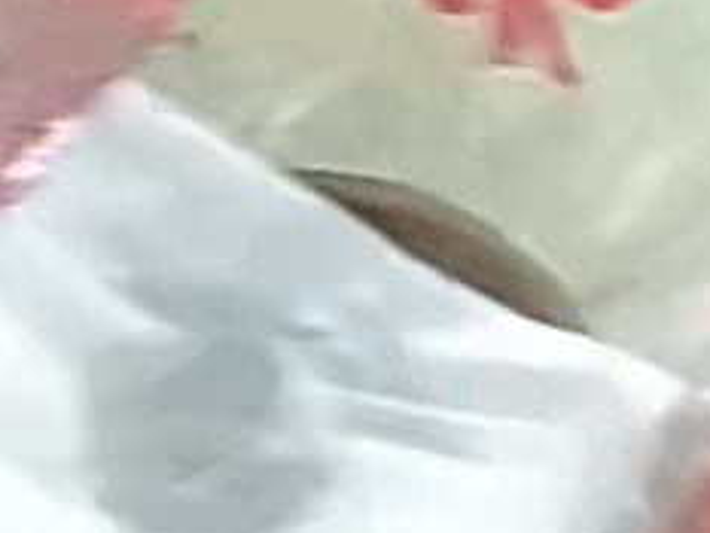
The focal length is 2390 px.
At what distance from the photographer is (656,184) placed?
17.90 inches

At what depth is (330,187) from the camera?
1.454ft

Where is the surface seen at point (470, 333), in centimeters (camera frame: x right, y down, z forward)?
(2.0, 1.2, 41.9)

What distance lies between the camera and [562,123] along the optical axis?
0.465m

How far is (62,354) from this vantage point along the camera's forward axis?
434mm

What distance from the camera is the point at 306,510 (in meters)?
0.420

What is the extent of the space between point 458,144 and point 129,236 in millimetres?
68

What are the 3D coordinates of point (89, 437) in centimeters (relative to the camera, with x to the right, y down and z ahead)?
(-4.7, 3.0, 43.0)

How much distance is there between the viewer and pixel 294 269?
435 millimetres

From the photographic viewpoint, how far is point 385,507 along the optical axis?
1.366ft

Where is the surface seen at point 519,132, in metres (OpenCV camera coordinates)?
(0.032, -0.026, 0.463)

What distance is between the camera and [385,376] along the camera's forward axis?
425 mm

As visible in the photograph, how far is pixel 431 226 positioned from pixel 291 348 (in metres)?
0.034

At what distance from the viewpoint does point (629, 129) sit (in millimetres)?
463
